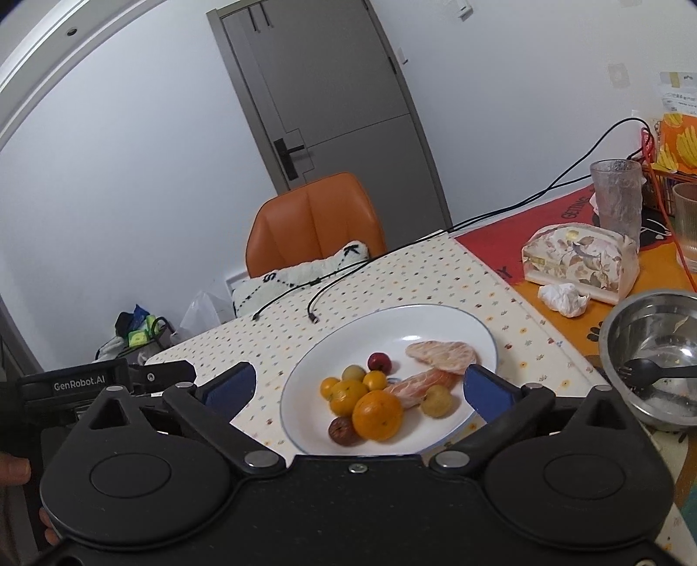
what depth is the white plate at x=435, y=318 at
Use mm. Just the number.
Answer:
335
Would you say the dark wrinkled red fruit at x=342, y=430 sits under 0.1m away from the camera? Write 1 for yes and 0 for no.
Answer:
0
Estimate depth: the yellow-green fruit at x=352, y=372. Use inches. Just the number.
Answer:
12.3
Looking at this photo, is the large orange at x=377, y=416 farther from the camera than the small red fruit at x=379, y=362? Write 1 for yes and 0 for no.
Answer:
0
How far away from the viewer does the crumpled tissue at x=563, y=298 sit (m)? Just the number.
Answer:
0.301
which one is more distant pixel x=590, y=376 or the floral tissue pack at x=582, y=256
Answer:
floral tissue pack at x=582, y=256
